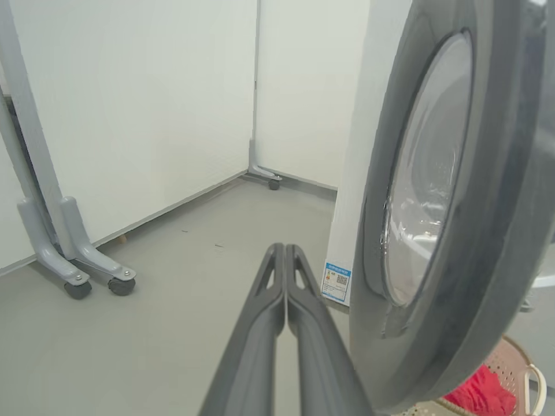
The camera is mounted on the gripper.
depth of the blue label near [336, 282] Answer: 26.6 inches.
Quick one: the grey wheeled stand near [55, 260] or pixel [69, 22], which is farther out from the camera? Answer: The grey wheeled stand near [55, 260].
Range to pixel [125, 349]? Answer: 20.8 inches.
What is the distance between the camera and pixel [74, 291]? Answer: 23.7 inches.
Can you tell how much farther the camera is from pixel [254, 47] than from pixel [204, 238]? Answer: 5.6 inches.
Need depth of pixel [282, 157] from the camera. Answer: 45.3 inches.
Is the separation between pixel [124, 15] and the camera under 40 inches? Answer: Yep.
